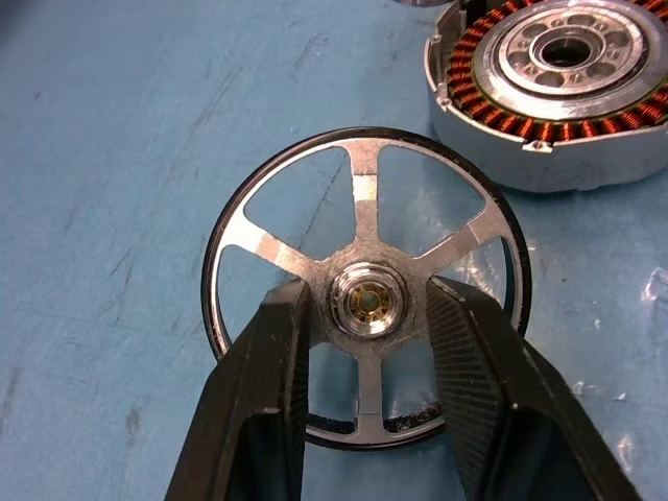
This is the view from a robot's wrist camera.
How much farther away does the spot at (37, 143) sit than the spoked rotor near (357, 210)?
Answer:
15.9 cm.
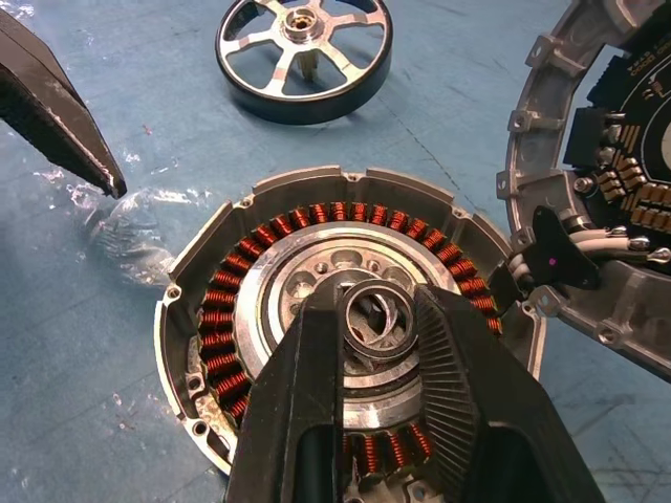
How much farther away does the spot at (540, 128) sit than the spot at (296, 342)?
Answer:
2.7 cm.
